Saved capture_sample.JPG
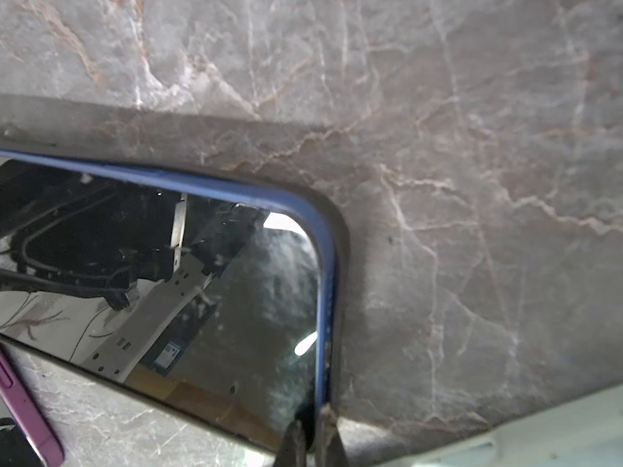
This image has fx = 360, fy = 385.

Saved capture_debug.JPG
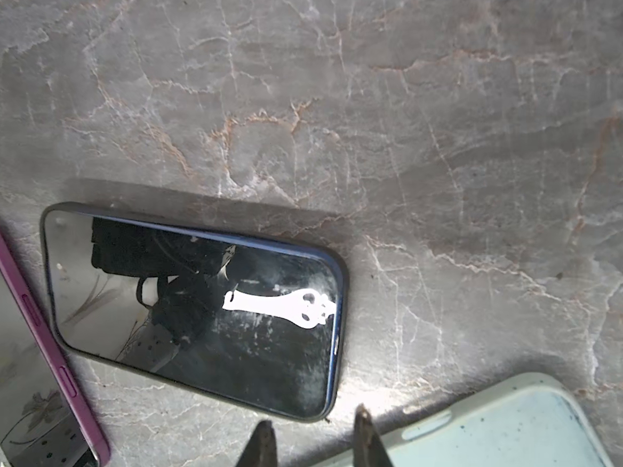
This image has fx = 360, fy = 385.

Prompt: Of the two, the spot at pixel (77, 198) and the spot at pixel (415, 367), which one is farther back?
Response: the spot at pixel (77, 198)

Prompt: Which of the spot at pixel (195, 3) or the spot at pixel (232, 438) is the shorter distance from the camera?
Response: the spot at pixel (195, 3)

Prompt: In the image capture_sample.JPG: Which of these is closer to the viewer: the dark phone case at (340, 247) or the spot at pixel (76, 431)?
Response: the dark phone case at (340, 247)

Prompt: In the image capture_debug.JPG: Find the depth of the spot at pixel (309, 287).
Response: 5.8 inches

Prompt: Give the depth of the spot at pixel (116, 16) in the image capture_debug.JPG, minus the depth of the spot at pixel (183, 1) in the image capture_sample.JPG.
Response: 3.0 inches

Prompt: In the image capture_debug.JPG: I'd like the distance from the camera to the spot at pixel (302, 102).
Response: 5.7 inches

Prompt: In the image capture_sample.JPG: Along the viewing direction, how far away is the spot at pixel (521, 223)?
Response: 2.9 inches

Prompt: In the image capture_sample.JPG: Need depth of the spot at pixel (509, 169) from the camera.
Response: 2.8 inches

